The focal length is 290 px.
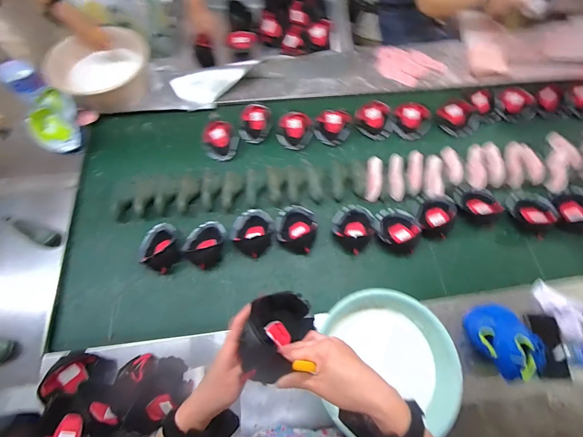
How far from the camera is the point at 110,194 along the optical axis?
890mm

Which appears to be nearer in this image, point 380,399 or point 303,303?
point 380,399

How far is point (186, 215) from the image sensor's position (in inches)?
34.51

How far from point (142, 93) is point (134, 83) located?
4.1 cm

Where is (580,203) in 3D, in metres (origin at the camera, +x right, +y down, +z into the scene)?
(0.912, -0.045, 0.901)

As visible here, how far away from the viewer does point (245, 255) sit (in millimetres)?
823

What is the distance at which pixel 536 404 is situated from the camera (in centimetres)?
130.6

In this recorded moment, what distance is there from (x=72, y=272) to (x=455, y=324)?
40.81 inches

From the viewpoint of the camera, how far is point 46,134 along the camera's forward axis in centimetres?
96.1

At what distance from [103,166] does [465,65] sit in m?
1.394

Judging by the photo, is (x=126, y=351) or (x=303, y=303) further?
(x=126, y=351)

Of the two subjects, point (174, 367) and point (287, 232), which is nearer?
point (174, 367)

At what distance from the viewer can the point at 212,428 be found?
0.393 meters

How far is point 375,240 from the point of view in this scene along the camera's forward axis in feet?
2.748

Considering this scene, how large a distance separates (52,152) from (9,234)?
279 millimetres

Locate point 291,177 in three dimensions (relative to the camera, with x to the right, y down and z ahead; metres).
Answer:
(0.000, -0.127, 0.909)

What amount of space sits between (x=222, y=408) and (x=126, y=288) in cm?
56.4

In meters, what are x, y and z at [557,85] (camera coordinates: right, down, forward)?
(0.984, -0.492, 1.063)

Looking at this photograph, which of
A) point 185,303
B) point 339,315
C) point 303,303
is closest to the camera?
point 303,303

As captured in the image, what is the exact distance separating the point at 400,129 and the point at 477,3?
20.70 inches

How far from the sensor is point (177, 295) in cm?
82.4

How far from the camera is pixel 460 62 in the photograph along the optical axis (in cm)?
117.4

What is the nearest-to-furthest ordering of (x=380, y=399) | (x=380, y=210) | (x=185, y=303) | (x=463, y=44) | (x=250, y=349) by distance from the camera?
(x=380, y=399), (x=250, y=349), (x=185, y=303), (x=380, y=210), (x=463, y=44)
